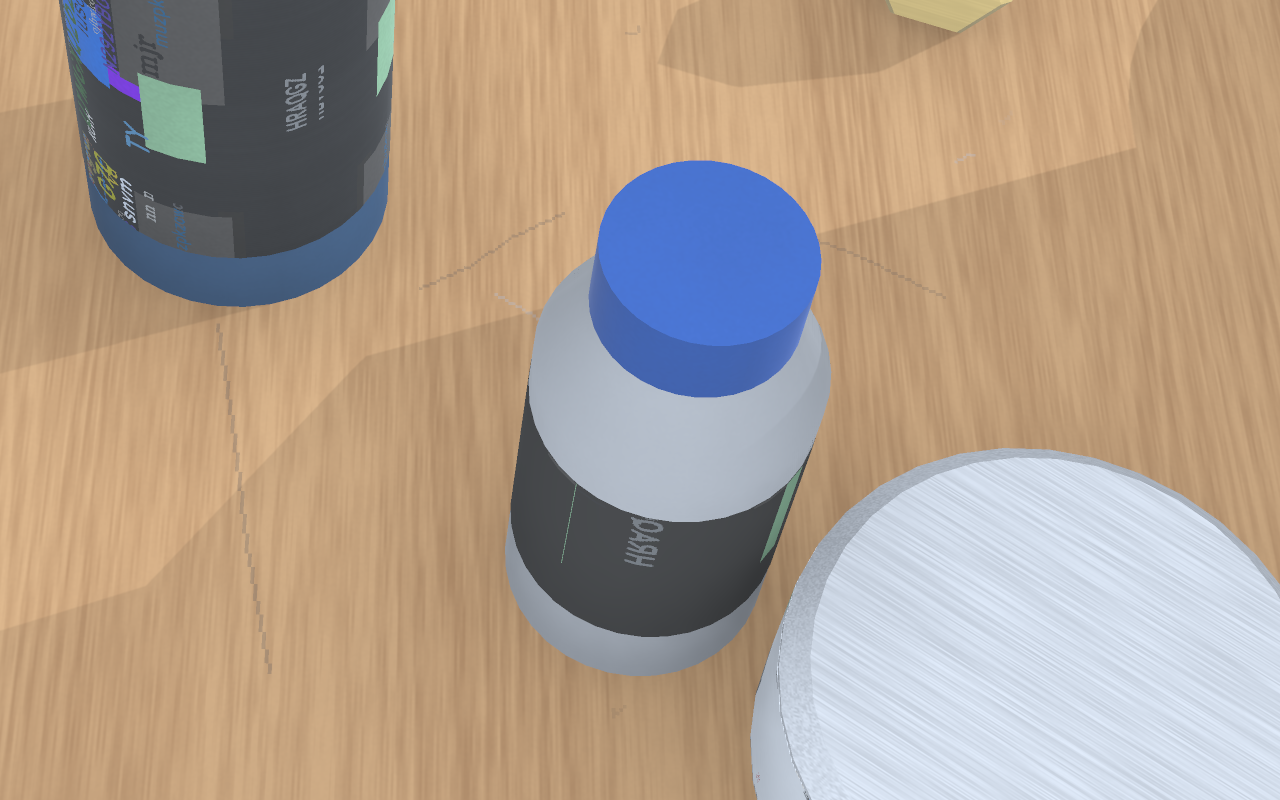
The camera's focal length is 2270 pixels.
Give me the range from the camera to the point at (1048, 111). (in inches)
17.3 inches.
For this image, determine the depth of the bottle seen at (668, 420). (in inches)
12.1 inches.
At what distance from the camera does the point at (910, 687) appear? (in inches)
13.1 inches.
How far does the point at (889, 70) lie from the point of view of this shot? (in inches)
17.3 inches.
